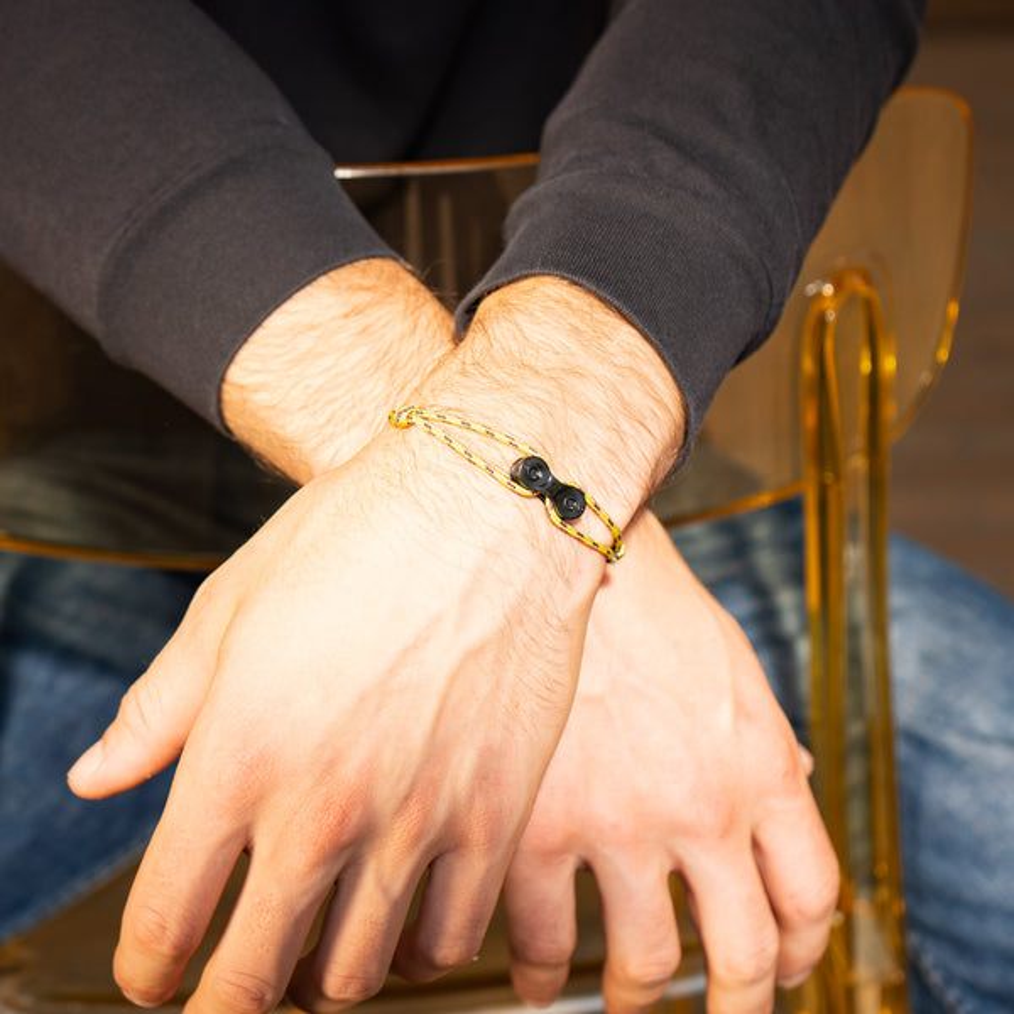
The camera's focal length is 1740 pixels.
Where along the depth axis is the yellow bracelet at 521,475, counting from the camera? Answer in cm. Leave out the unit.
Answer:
46
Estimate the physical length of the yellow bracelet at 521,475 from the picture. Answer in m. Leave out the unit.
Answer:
0.07
